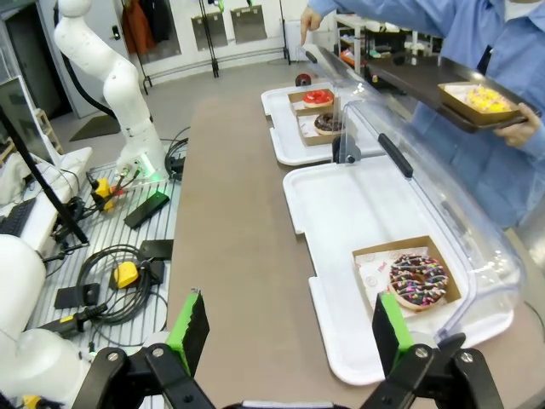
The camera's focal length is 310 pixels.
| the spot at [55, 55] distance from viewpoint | 3.15 m |
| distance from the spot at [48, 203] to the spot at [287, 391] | 1.02 m |
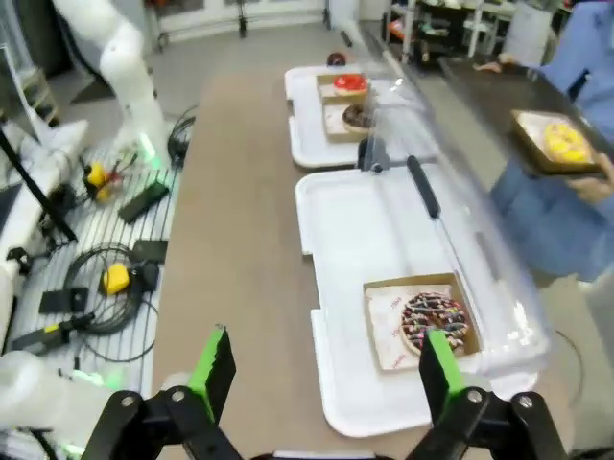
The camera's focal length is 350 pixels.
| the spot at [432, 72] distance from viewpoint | 2.82 m |
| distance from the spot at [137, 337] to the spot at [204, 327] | 0.25 m |
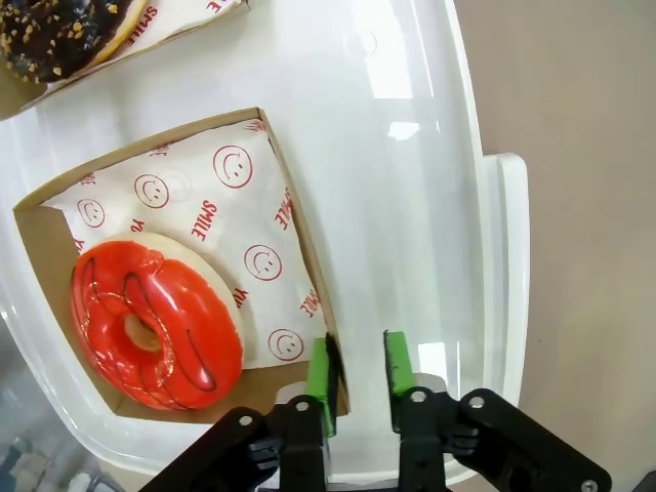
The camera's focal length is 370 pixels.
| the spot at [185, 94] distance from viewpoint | 0.14 m |
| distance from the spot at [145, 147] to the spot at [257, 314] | 0.09 m |
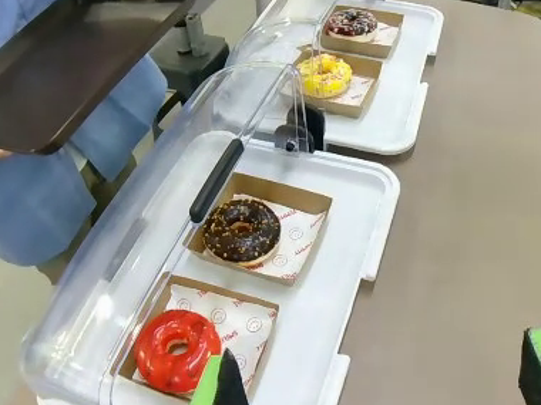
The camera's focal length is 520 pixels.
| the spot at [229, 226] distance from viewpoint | 0.61 m |
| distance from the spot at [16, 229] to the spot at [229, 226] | 0.30 m |
